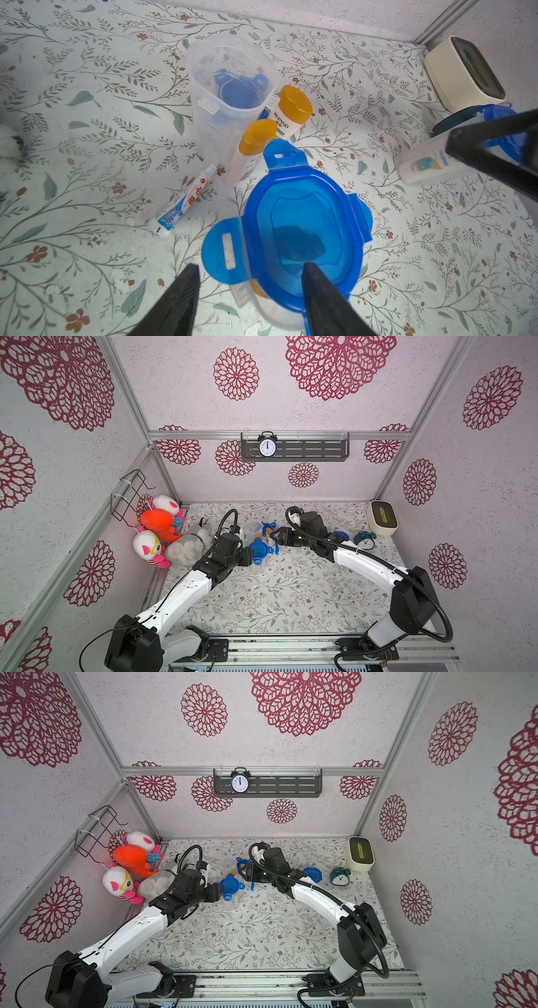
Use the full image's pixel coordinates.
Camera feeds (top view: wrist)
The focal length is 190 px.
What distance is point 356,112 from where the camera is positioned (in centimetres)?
39.5

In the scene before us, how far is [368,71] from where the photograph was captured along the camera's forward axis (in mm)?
455

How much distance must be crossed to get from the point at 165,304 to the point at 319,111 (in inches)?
14.53

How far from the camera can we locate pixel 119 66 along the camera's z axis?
0.289 metres

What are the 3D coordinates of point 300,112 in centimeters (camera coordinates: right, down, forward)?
(4.7, -5.4, 20.1)

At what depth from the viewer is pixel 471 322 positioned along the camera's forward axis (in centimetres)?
29.8

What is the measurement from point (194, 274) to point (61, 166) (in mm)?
254

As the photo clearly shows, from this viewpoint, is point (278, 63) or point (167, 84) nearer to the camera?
point (167, 84)

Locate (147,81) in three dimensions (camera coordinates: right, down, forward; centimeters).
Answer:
(-16.8, -12.2, 29.2)

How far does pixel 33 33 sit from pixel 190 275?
417 mm

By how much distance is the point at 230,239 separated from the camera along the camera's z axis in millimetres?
111

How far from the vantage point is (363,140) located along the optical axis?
37.1cm

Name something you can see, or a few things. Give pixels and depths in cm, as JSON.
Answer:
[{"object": "bottle", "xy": [247, 157], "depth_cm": 19.1}]

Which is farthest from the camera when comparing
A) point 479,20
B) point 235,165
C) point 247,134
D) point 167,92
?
point 479,20

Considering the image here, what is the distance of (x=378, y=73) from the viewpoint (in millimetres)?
464

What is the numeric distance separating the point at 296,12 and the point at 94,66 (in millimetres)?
444

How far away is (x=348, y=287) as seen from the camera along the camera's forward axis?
113mm

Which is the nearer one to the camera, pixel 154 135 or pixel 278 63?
pixel 154 135
